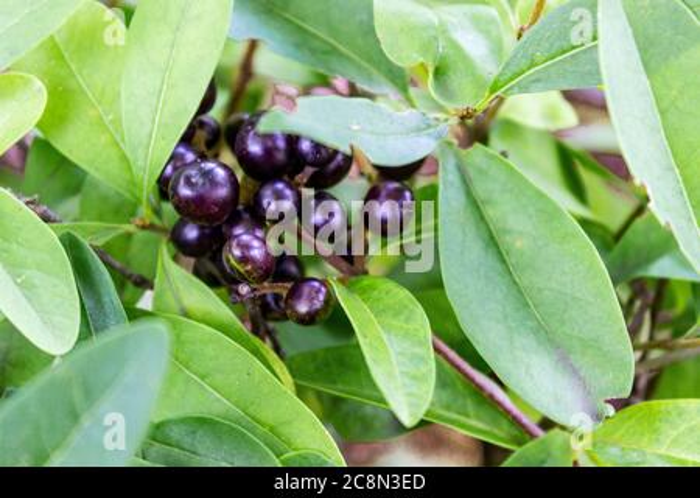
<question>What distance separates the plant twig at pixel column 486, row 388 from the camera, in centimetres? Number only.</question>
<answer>19.3</answer>
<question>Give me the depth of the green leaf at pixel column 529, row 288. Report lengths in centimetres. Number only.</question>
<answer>17.3</answer>
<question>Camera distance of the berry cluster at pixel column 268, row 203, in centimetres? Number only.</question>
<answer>17.8</answer>
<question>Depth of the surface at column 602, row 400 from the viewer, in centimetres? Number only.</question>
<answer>17.1</answer>
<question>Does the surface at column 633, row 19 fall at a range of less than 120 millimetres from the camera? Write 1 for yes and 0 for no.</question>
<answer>0</answer>
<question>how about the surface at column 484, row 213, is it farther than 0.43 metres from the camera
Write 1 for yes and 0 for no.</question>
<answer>0</answer>
